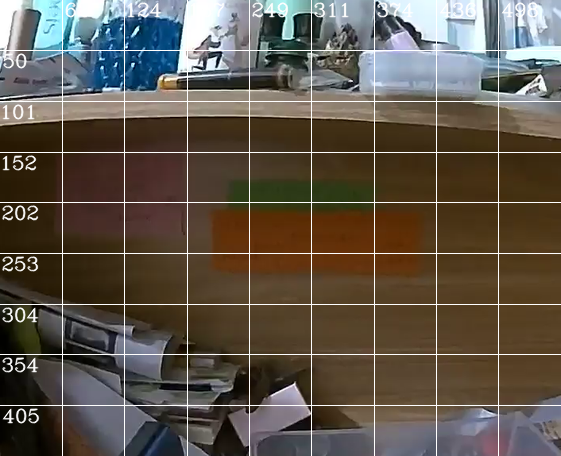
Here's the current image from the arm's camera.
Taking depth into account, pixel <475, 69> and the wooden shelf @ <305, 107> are 3.6in apart.
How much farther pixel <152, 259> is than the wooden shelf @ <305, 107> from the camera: 9.2in.
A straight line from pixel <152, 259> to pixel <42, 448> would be 9.0in long.
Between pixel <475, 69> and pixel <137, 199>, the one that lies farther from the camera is pixel <137, 199>.
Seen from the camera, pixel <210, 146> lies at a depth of 18.7in.
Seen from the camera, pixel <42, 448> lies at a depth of 11.9in.
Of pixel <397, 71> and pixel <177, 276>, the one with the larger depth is pixel <177, 276>.
